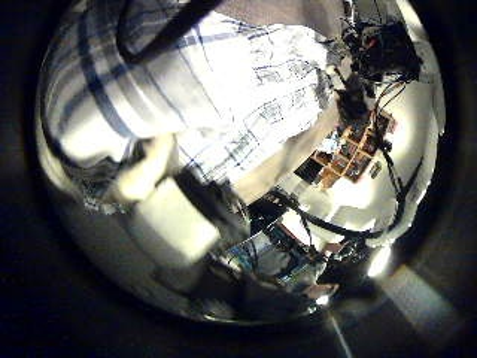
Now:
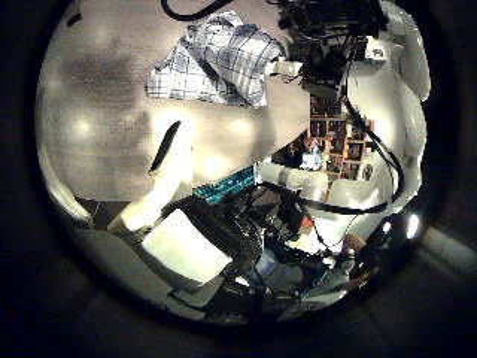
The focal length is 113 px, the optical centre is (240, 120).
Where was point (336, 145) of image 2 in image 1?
[355, 132]
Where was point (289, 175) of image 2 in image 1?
[304, 193]
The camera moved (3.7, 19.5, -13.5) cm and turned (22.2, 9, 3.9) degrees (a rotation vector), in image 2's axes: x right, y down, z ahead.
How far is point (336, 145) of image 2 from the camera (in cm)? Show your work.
Match in image 1: (355, 132)
Lens distortion: too large to triangulate
Estimated depth ≈ 182.0 cm
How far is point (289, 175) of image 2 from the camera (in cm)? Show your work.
Match in image 1: (304, 193)
Lens distortion: too large to triangulate
Estimated depth ≈ 41.3 cm
